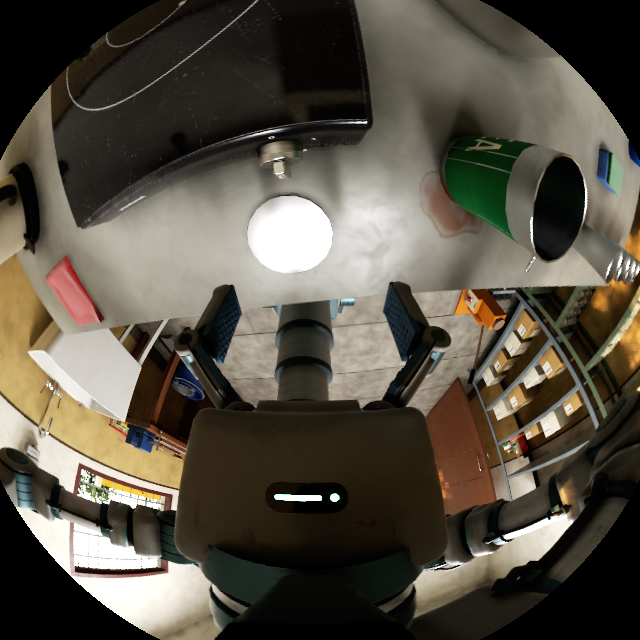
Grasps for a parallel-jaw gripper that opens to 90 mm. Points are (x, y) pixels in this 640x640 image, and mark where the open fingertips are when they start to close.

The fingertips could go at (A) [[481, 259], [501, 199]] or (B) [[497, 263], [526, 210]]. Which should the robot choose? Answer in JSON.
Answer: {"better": "B", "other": "finger_hits_object"}

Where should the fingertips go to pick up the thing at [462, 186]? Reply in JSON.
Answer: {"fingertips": [[499, 236], [534, 134]]}

